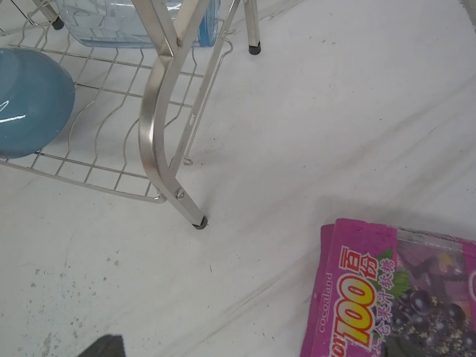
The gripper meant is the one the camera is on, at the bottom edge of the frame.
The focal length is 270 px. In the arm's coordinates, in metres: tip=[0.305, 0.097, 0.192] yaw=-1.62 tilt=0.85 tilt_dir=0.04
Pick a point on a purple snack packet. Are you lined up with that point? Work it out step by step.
Purple snack packet: pixel (432, 288)
Where the gripper would land if lowered vertically: (273, 327)
Gap right in the picture ≈ 0.118 m
Gap up in the picture ≈ 0.028 m
Picture right, in the arm's axes = (cos(yaw), sin(yaw)) = (cos(-1.62), sin(-1.62)) = (-0.049, -0.999)
Picture up, in the arm's axes = (-sin(yaw), cos(yaw)) = (0.999, -0.049)
Move = gap right × picture right + gap up × picture up = 0.118 × (-0.049, -0.999) + 0.028 × (0.999, -0.049) = (0.022, -0.119) m
Goal = tip + move = (0.305, 0.097) + (0.022, -0.119) = (0.327, -0.022) m
Distance to move = √(0.022² + (-0.119)²) = 0.121 m
Lined up (within 0.02 m)? 0.121 ≥ 0.02, so no
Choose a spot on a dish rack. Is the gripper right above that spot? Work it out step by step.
Dish rack: pixel (162, 80)
Where the gripper would land if lowered vertically: (273, 327)
Gap right in the picture ≈ -0.059 m
Gap up in the picture ≈ 0.133 m
Picture right, in the arm's axes = (cos(yaw), sin(yaw)) = (cos(-1.62), sin(-1.62)) = (-0.049, -0.999)
Picture up, in the arm's axes = (-sin(yaw), cos(yaw)) = (0.999, -0.049)
Move = gap right × picture right + gap up × picture up = -0.059 × (-0.049, -0.999) + 0.133 × (0.999, -0.049) = (0.136, 0.052) m
Goal = tip + move = (0.305, 0.097) + (0.136, 0.052) = (0.441, 0.149) m
Distance to move = √(0.136² + 0.052²) = 0.146 m
Lined up (within 0.02 m)? 0.146 ≥ 0.02, so no
